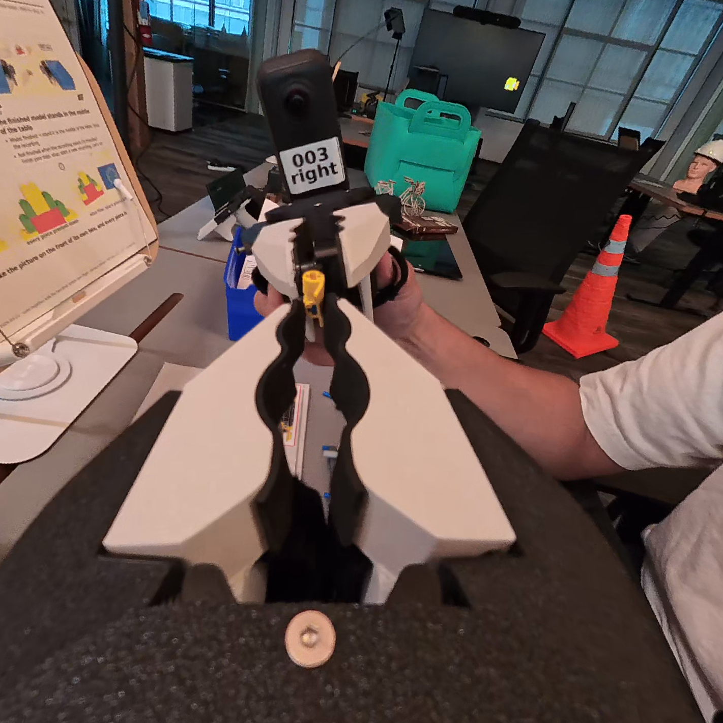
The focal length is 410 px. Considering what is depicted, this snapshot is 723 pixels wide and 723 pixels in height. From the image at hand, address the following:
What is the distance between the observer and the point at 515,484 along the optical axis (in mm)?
78

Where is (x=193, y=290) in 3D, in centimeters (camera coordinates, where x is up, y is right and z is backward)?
(12.6, -29.5, -67.9)

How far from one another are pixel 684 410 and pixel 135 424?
0.468 metres

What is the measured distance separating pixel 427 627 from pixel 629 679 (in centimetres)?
2.5

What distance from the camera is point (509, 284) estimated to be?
109.8cm

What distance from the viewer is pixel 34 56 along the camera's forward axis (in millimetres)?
337

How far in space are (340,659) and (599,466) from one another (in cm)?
48.6

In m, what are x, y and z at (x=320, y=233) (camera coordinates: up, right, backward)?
(0.078, -0.026, -0.245)

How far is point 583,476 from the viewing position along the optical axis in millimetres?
479

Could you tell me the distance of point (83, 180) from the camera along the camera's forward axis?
382 mm

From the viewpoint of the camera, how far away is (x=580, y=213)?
1262 mm

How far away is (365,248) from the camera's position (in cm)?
17.0

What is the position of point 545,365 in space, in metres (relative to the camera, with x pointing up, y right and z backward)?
(-0.009, 0.909, -2.200)

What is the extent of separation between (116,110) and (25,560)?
0.827 meters

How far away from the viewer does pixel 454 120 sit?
133.6 cm

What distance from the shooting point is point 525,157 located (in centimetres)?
142.4

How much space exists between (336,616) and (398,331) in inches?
10.93
